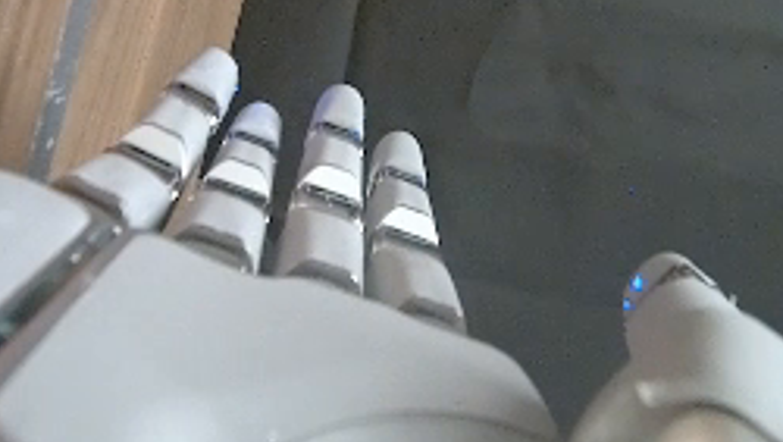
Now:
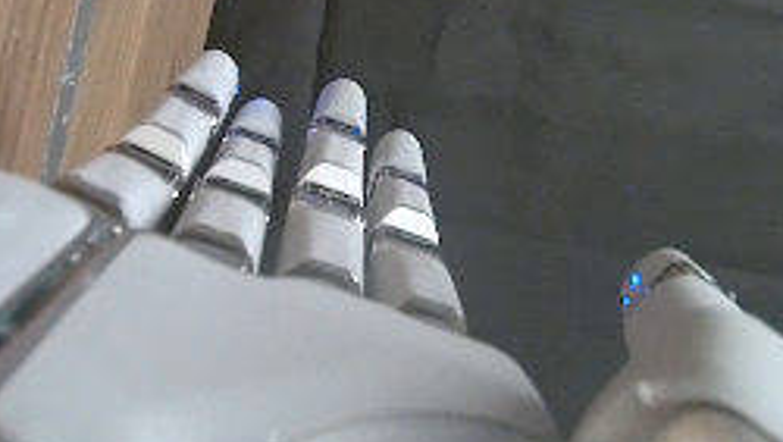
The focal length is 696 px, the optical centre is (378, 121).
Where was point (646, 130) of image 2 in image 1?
[703, 180]
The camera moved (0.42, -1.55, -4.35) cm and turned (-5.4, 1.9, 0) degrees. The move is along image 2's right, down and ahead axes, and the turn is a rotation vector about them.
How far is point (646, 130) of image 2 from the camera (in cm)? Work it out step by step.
In image 1: (703, 180)
Lens distortion: small
Corrected for the turn = (703, 180) rotated by (5.4, -1.9, 0) degrees = (674, 114)
Disparity in x = 674 - 646 = 28 px
Pixels from centre = 674 - 378 = 296 px
Depth = (focal length * move right - pixels from centre * move ahead) / disparity = (696 * 0.42 - 296 * (-4.35)) / 28 = (292.32 - (-1287.6)) / 28 = 1579.92 / 28 = 56.4 cm
